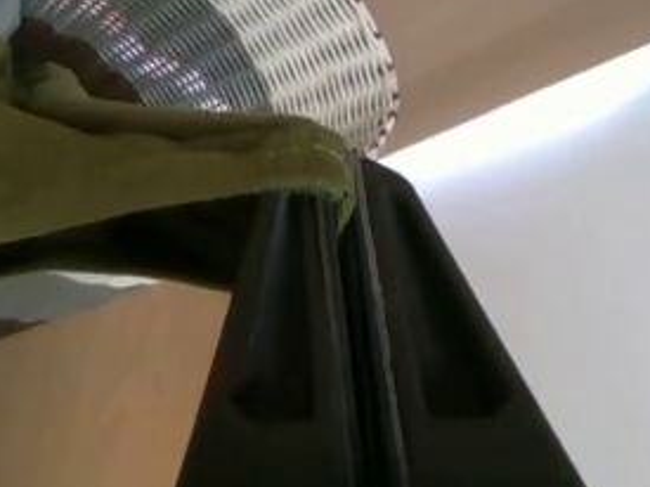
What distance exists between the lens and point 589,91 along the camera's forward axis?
40.95 inches

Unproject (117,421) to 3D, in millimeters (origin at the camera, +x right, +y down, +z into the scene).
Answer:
(-241, 207, 891)

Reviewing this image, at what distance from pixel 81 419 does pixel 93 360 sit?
68 mm

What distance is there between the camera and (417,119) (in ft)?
3.951

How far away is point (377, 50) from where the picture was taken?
77.9 cm

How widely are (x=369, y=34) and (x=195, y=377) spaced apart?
19.34 inches

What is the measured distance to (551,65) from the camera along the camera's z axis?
1067 millimetres

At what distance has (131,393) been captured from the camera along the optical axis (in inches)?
35.93

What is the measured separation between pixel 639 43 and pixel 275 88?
505 mm

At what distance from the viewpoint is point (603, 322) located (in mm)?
902

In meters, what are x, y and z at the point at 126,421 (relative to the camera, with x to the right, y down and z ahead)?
(-0.232, 0.209, 0.900)

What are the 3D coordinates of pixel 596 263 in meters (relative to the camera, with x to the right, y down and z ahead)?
(0.320, 0.024, 0.937)

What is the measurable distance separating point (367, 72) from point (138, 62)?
0.253 meters

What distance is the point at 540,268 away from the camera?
98.4cm

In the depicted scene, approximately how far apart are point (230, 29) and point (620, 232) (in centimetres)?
51.2

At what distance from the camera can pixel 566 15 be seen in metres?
1.007

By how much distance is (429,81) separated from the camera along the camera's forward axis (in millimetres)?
1136
